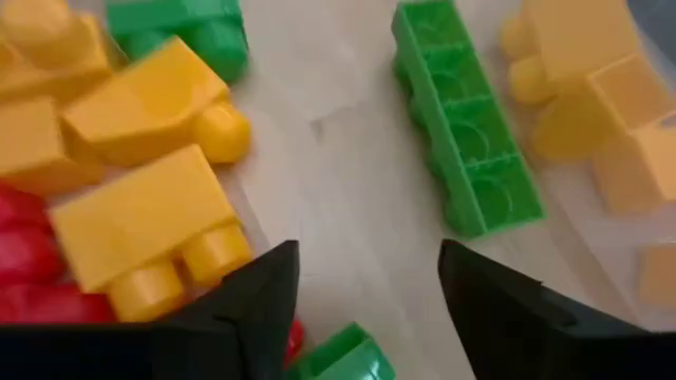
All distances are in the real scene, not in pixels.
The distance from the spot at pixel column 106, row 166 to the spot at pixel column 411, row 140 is 16.5 centimeters.
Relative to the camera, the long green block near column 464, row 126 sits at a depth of 18.0 centimeters.
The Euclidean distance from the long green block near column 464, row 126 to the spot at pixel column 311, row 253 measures 10.4 centimeters.
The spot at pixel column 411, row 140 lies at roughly 20.6 centimeters from the camera.
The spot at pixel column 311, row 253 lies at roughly 17.9 centimeters from the camera.
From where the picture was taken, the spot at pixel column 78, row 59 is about 15.0 centimeters away.
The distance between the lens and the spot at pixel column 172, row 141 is 16.7 centimeters.
